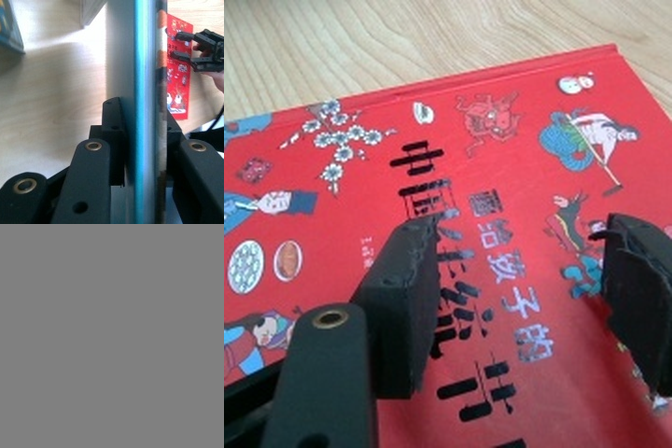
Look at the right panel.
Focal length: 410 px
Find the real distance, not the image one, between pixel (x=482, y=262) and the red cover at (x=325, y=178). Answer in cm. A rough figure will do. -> It comes to 6 cm.
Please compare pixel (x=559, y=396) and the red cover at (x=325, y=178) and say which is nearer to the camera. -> Should be pixel (x=559, y=396).
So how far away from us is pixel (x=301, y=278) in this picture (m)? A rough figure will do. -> About 0.12 m.
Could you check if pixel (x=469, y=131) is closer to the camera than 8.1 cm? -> No
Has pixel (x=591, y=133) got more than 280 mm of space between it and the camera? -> No
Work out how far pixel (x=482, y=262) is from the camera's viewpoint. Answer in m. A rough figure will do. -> Roughly 0.11 m.
